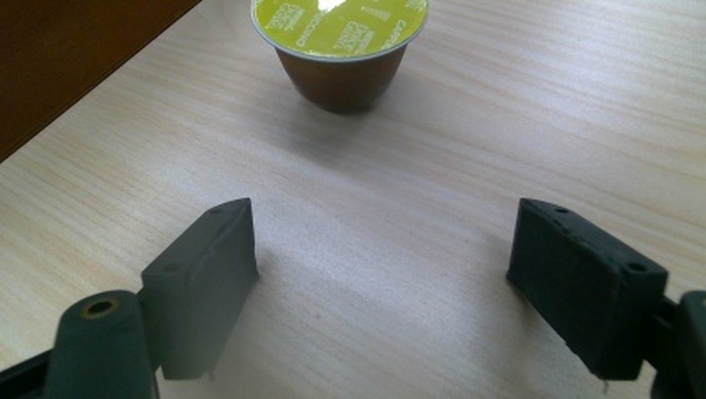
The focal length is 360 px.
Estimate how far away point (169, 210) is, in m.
0.116
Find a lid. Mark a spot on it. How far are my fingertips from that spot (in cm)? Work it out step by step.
Where the fingertips would meet: at (381, 220), depth ≈ 11.2 cm
Lid: at (320, 29), depth ≈ 10.1 cm
Forward = object depth − fingertip depth = 10.1 − 11.2 = -1.1 cm
Right of the fingertips ≈ -1.8 cm
Down from the fingertips ≈ -5.4 cm
Distance = √(forward² + right² + down²) = √((-1.1)² + (-1.8)² + (-5.4)²) = 5.8 cm
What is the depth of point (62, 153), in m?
0.126
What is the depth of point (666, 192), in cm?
11.8
